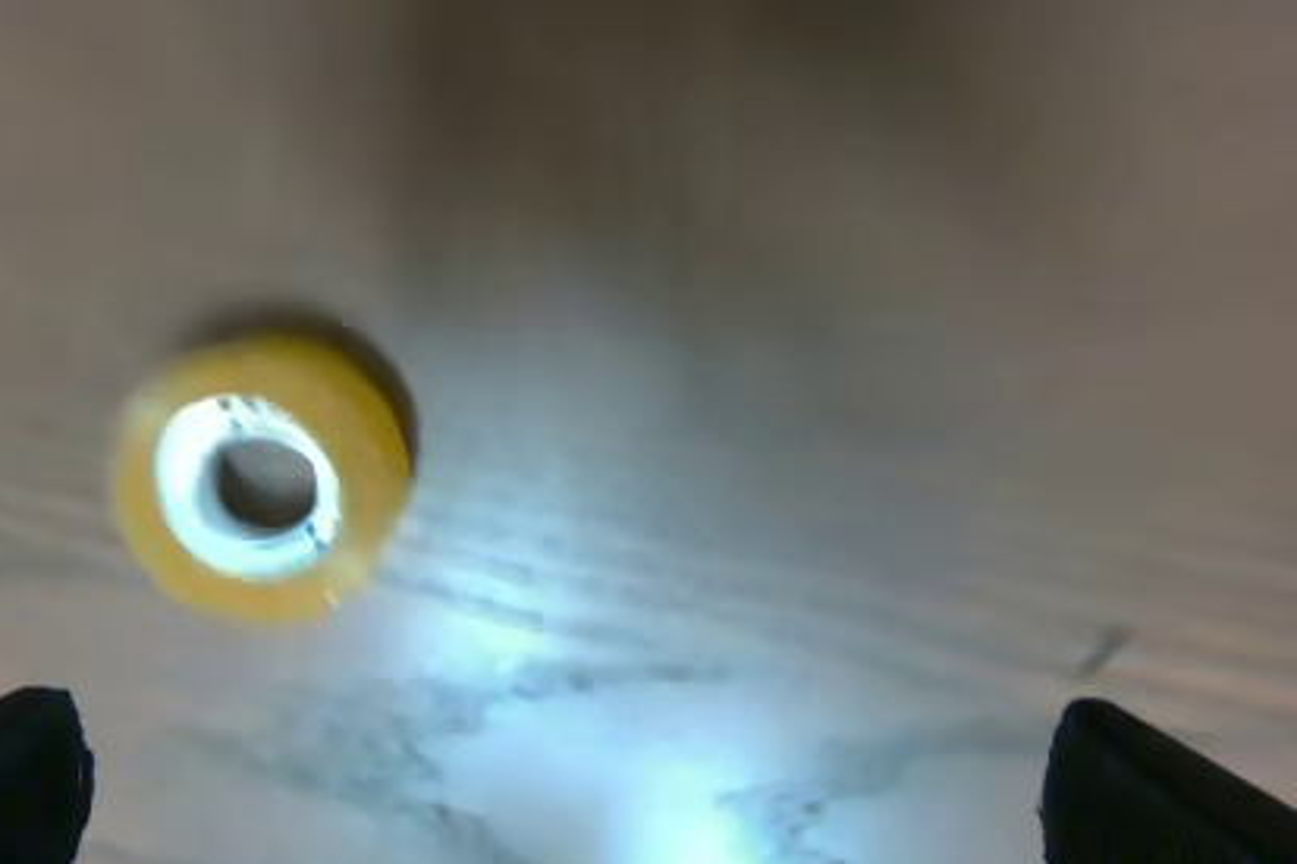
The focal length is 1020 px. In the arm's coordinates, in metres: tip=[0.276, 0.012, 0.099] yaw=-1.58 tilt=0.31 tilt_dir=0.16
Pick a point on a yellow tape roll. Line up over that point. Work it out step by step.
Yellow tape roll: pixel (265, 479)
Spot straight below the gripper: (577, 472)
Error right in the picture ~ -0.067 m
Error up in the picture ~ -0.003 m
Picture right, in the arm's axes = (cos(yaw), sin(yaw)) = (cos(-1.58), sin(-1.58)) = (-0.009, -1.000)
Picture up, in the arm's axes = (-sin(yaw), cos(yaw)) = (1.000, -0.009)
Move = error right * picture right + error up * picture up = -0.067 * (-0.009, -1.000) + (-0.003) * (1.000, -0.009) = (-0.002, 0.067) m
New position = tip + move = (0.276, 0.012) + (-0.002, 0.067) = (0.274, 0.079) m
Distance to move = sqrt((-0.002)**2 + 0.067**2) = 0.067 m
Lined up before moving (within 0.02 m)? 0.067 >= 0.02, so no
